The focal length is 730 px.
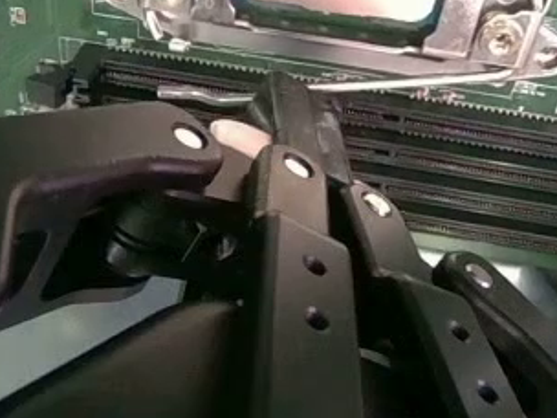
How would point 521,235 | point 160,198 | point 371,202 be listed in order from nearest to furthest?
point 160,198
point 371,202
point 521,235

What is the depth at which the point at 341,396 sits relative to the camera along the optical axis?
0.07 meters

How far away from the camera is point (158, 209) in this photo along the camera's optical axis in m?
0.11

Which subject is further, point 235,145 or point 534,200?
point 534,200

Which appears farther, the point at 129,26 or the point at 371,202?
the point at 129,26

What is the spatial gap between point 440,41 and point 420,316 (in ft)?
0.25

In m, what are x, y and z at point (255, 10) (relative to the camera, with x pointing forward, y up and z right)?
(0.153, 0.043, -0.005)

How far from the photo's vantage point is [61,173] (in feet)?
0.29

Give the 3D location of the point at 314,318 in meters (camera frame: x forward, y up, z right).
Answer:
(0.086, -0.013, 0.004)

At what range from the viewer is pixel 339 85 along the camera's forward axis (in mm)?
166

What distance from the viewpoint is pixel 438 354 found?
91 millimetres

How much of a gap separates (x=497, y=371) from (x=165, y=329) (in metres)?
0.04

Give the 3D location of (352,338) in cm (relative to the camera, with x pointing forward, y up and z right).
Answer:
(8.4, -1.5, 0.8)

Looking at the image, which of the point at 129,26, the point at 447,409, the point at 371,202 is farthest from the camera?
the point at 129,26

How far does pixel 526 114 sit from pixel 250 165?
0.08 meters

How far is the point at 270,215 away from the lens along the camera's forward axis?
101 millimetres

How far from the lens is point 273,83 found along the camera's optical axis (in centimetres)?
14.3

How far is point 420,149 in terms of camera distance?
0.18m

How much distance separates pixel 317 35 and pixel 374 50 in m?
0.01

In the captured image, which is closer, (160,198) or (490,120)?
(160,198)

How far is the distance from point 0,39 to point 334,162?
0.09 m

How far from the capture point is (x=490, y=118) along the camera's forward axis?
0.558 feet

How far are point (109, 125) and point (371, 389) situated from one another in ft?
0.16
